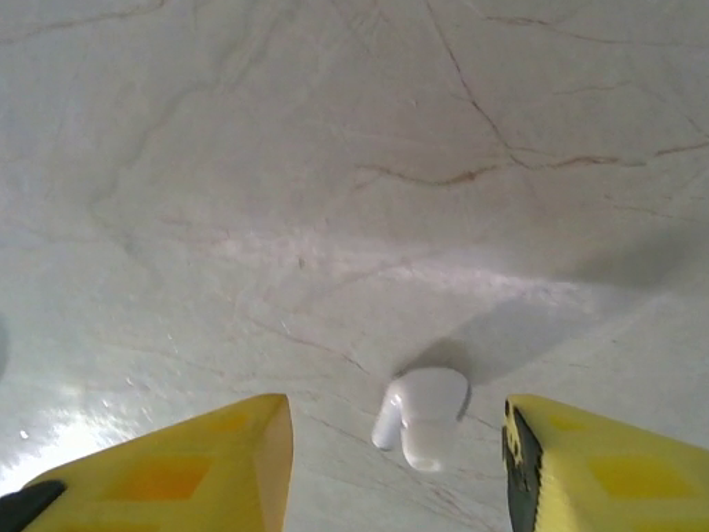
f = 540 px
### Is the arm lined up on the tiny whitish plastic earbud, give or take 1cm? True or false?
false

### The tiny whitish plastic earbud — depth? Round it.
13cm

